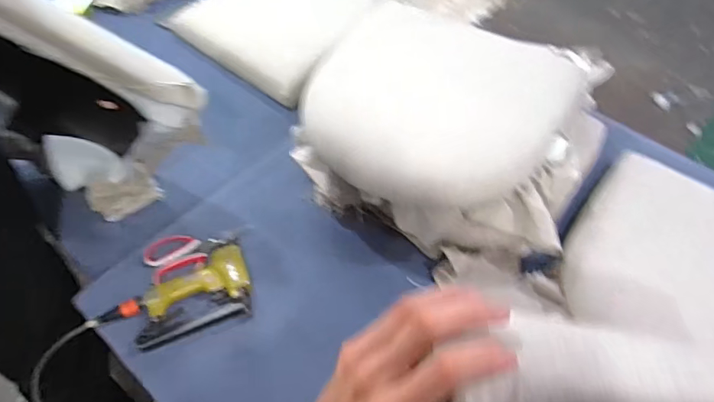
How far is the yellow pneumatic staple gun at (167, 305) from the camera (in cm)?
82.6
